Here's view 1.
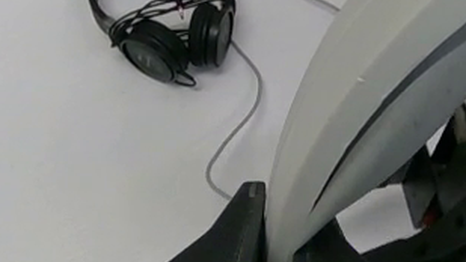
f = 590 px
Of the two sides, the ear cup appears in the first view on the left.
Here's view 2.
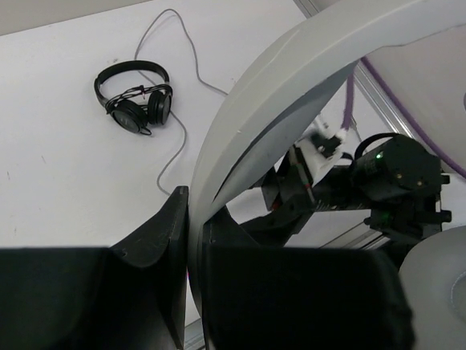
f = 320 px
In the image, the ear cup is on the left.
